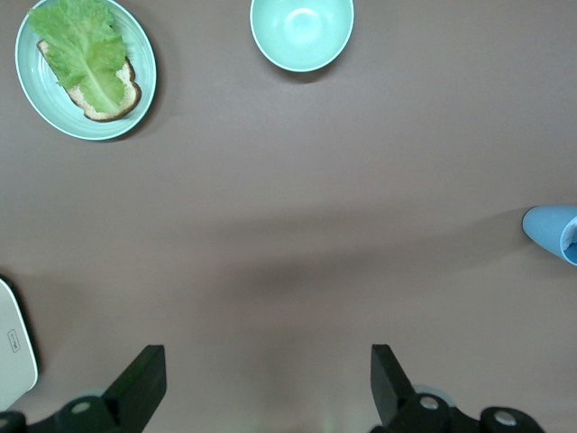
what depth is point (x=202, y=398) at
[A] 65.0 centimeters
[B] 30.2 centimeters
[C] 139.6 centimeters
[D] 14.1 centimeters
A
Can you estimate how far point (x=325, y=187) is from point (x=39, y=405)?
[A] 35.6 centimeters
[B] 127.2 centimeters
[C] 67.3 centimeters
[D] 18.9 centimeters
C
Now determine: point (x=33, y=91) or point (x=504, y=319), which is farther from the camera?
[A] point (x=504, y=319)
[B] point (x=33, y=91)
A
Can you tell how far point (x=39, y=405) is from the camera?
[A] 65.6 centimeters
[B] 38.8 centimeters
A
If I'm looking through this camera, how far away is point (x=325, y=187)?
[A] 55.5 centimeters
[B] 34.2 centimeters
A
Given 8 centimeters, is point (x=152, y=347) nearer the camera than that?
[A] No
[B] Yes
A
Could you estimate how far point (x=470, y=162) is from the camera?
[A] 97.3 centimeters
[B] 311.5 centimeters
[C] 54.4 centimeters
[D] 174.1 centimeters
C
Quick check: how far is point (x=202, y=398) from point (x=470, y=162)?
[A] 41.1 centimeters
[B] 62.4 centimeters
[C] 27.0 centimeters
B
